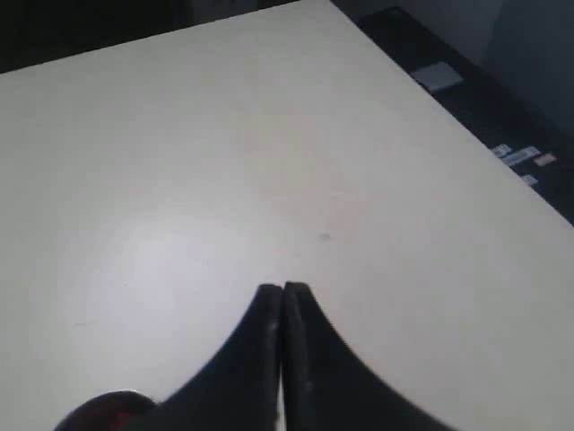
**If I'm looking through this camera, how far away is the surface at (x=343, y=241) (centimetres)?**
Somewhere near 38.2 cm.

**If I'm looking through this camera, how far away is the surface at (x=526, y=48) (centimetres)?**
Somewhere near 75.3 cm.

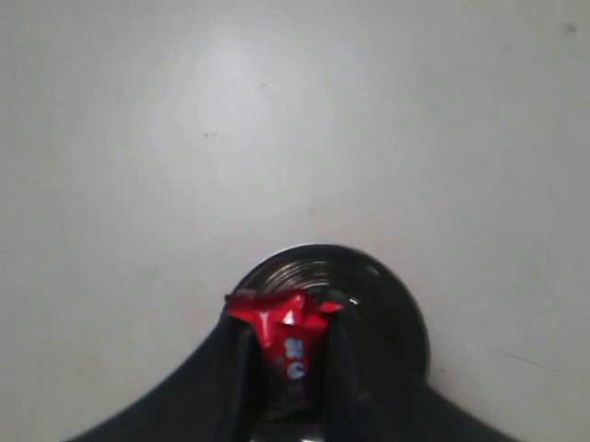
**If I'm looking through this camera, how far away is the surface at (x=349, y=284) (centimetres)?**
Somewhere near 14.8 cm.

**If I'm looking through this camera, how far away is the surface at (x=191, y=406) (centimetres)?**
Somewhere near 6.7 cm.

